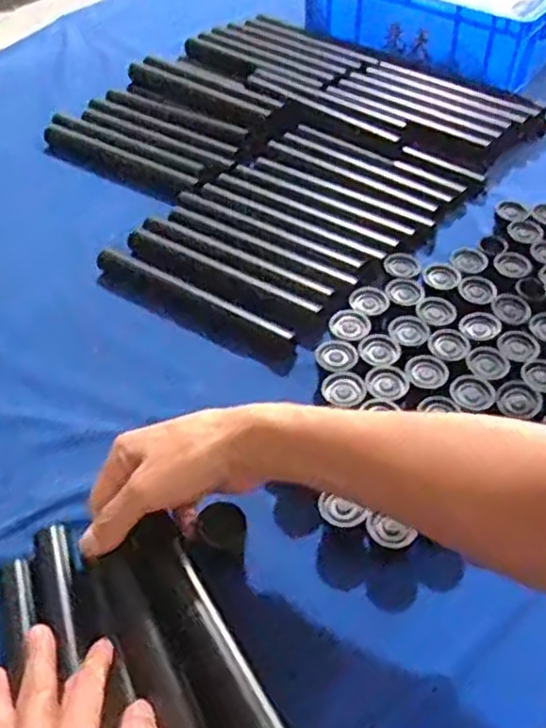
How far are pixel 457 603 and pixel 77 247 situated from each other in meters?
0.494

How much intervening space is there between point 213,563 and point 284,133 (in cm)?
51.5

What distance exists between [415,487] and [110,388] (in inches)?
12.94

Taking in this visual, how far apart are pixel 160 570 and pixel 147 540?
0.021 m

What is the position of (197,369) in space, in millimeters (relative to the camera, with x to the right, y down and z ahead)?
(-66, 4, 649)

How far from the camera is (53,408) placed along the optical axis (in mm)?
628

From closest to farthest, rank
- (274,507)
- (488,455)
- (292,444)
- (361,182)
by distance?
1. (488,455)
2. (292,444)
3. (274,507)
4. (361,182)

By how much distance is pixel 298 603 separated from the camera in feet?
1.670

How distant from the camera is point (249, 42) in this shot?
0.949m

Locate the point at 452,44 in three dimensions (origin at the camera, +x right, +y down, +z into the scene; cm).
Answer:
(22.5, -40.0, 89.0)

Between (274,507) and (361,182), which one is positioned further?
(361,182)

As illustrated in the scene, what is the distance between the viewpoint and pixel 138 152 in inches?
33.11

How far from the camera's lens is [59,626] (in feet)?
1.586

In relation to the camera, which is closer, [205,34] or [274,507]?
[274,507]

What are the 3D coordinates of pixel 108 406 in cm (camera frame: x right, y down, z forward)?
(-13.8, 3.6, 62.9)

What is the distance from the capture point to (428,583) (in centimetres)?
51.1

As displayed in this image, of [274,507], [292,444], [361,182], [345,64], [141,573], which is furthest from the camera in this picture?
[345,64]

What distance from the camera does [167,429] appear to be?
0.472 meters

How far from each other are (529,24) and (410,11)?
155 millimetres

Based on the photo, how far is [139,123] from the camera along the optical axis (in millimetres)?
871

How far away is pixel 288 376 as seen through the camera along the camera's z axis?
2.087 feet

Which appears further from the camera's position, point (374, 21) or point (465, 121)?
point (374, 21)

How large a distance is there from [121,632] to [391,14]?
801mm
